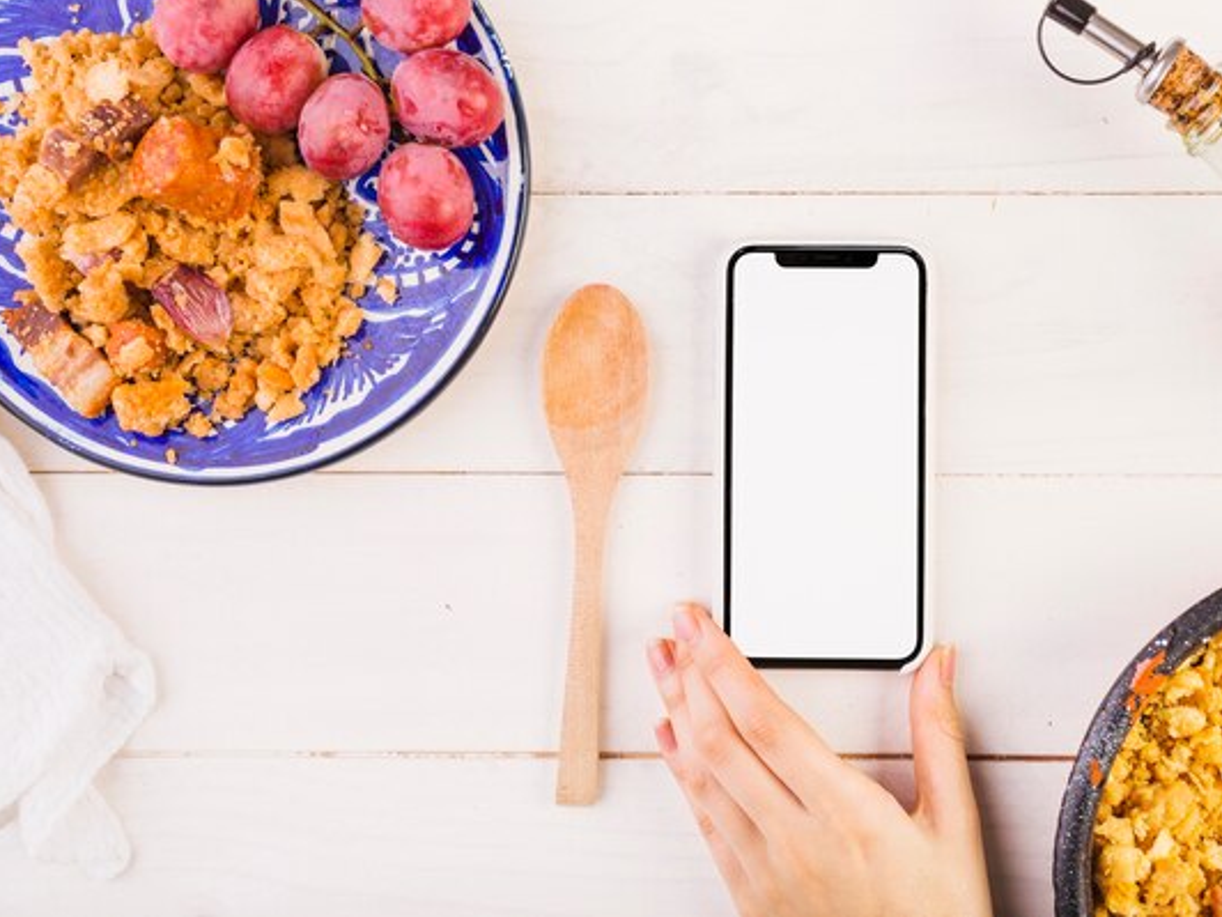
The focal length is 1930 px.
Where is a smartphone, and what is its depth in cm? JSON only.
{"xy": [825, 453], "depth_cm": 65.7}
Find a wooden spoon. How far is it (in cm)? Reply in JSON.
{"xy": [591, 469], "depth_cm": 65.0}
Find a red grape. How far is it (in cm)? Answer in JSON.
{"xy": [446, 97], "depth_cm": 59.2}
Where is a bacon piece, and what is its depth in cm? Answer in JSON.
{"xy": [191, 171], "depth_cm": 58.5}
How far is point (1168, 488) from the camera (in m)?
0.655
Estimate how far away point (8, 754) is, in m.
0.656
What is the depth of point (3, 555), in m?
0.655
